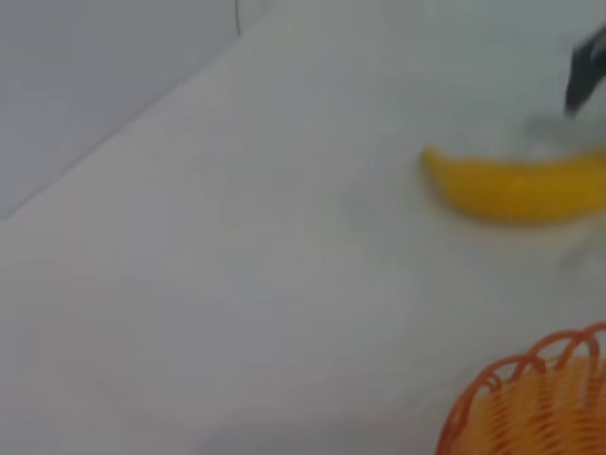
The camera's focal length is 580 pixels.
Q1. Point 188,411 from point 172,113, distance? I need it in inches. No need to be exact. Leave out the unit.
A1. 12

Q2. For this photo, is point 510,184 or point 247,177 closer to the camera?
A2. point 510,184

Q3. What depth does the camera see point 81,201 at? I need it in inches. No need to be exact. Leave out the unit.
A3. 17

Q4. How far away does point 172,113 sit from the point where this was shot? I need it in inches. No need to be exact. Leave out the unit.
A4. 20

